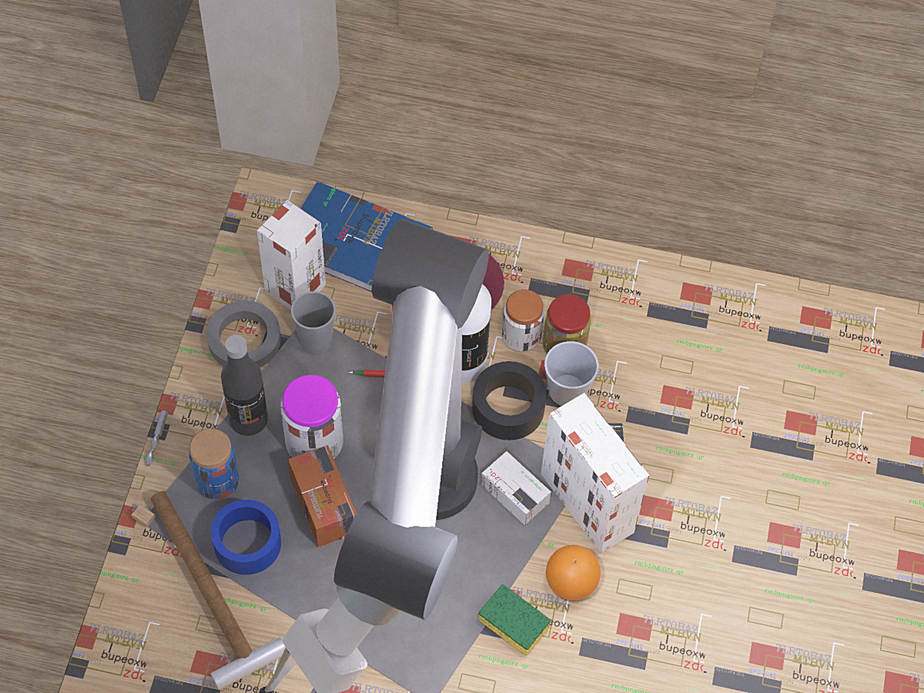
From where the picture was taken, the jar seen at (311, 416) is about 2.61 metres away.
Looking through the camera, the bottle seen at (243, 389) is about 2.62 metres away.
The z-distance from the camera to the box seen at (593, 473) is 2.52 metres.
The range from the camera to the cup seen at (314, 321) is 2.82 metres.
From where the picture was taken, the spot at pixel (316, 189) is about 2.95 metres away.
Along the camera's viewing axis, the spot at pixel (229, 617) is 2.57 metres out.
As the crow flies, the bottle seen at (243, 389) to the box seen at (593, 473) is 0.53 metres.
